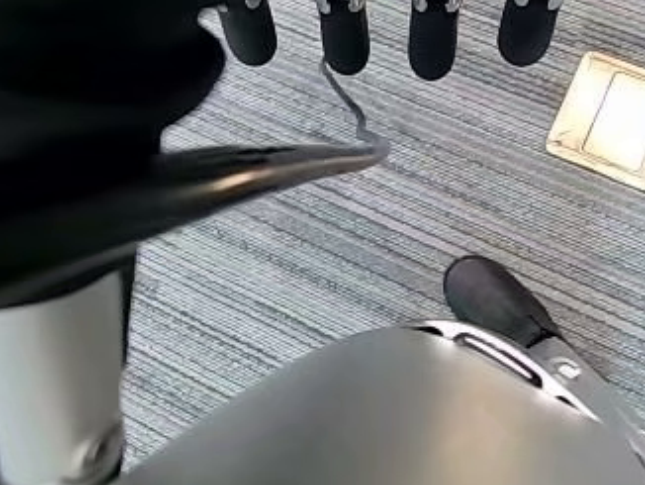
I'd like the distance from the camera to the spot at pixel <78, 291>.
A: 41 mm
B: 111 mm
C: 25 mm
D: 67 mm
D
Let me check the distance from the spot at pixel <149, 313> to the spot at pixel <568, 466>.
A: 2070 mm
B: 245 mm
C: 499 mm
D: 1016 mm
C
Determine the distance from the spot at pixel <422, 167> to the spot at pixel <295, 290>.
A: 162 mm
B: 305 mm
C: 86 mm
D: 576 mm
A
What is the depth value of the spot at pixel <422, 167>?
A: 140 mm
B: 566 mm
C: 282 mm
B
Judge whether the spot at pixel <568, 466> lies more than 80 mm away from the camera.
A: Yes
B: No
A
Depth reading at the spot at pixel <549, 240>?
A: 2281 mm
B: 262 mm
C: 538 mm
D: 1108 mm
C
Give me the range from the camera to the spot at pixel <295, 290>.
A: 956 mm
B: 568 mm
B
